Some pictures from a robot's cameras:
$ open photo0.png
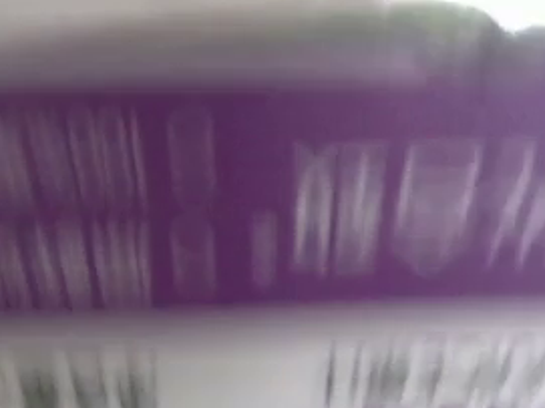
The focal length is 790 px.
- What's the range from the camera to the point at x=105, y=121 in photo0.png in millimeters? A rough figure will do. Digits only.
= 55
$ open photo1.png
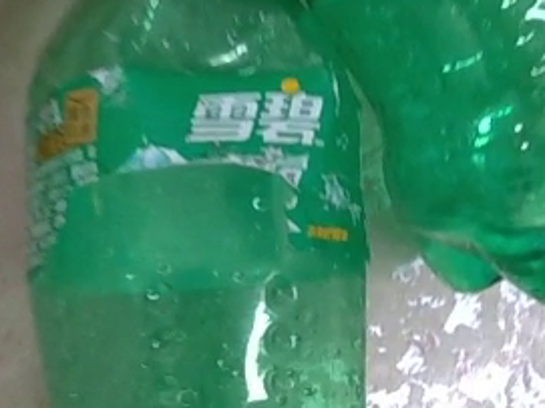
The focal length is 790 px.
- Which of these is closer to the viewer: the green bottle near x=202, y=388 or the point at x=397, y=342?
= green bottle near x=202, y=388
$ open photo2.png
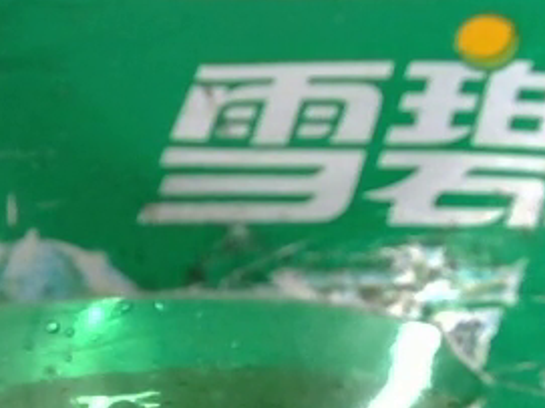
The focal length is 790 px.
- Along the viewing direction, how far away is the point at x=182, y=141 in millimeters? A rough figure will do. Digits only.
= 58
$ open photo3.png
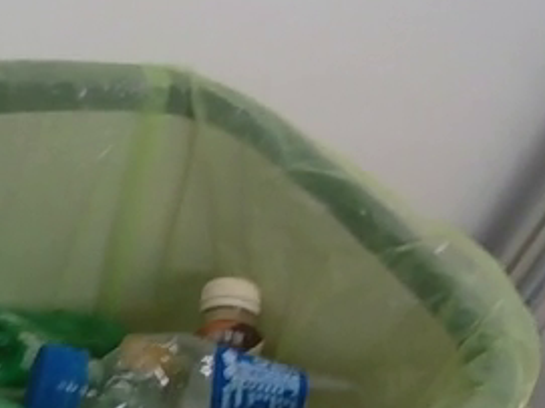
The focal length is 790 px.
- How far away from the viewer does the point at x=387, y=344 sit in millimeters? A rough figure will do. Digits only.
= 372
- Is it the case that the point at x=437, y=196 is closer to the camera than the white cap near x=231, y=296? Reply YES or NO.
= NO
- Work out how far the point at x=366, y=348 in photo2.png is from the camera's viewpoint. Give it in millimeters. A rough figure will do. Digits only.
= 58
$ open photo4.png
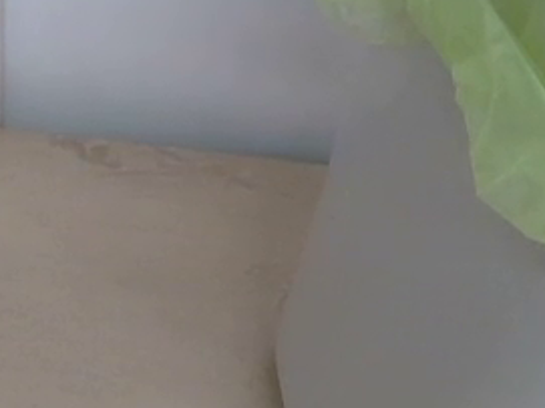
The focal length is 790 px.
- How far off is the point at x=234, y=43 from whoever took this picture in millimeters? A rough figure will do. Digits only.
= 560
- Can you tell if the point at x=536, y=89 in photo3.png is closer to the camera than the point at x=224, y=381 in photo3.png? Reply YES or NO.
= NO
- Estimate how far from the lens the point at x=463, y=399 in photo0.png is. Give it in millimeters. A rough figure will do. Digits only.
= 61
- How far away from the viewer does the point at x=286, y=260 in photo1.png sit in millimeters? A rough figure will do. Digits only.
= 125
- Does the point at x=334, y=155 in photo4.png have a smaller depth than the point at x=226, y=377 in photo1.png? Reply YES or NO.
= NO
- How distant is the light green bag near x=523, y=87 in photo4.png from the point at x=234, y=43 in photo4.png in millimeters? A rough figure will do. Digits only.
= 395
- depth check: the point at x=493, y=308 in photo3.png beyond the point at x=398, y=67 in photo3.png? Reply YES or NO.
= NO
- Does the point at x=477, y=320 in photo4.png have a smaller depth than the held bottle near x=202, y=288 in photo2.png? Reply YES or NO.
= NO
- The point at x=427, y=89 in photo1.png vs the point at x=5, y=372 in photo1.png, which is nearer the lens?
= point at x=427, y=89 in photo1.png
